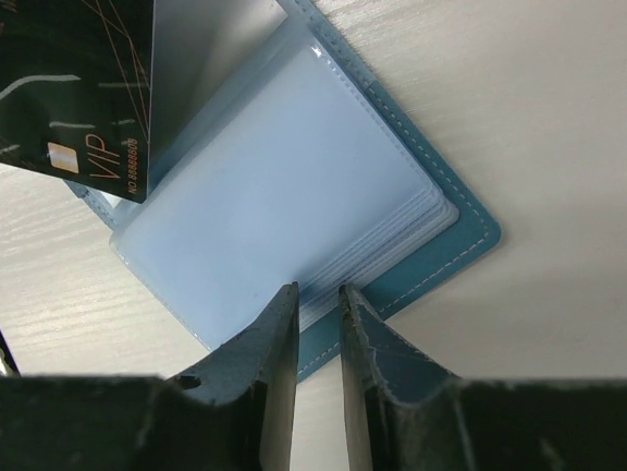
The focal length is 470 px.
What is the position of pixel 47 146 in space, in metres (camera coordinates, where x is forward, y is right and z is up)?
(0.141, -0.079, 0.026)

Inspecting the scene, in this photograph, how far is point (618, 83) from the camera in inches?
4.80

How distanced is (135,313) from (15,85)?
8.9 cm

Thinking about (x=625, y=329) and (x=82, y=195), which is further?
(x=82, y=195)

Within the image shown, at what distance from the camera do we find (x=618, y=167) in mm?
126

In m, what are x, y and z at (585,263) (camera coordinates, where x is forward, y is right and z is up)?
(0.134, 0.079, -0.008)

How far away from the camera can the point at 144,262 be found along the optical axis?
0.164 metres

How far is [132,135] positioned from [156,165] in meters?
0.022

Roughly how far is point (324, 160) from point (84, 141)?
7.1 centimetres

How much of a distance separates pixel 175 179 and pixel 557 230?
0.118m

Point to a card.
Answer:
(50, 74)

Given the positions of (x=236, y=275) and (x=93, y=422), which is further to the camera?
(x=236, y=275)

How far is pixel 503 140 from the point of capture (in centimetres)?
13.3

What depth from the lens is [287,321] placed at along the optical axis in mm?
110

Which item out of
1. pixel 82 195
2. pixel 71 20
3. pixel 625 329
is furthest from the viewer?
pixel 82 195

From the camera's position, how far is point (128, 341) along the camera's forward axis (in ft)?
0.607

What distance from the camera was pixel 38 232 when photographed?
0.185m

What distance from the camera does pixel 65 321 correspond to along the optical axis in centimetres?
19.1
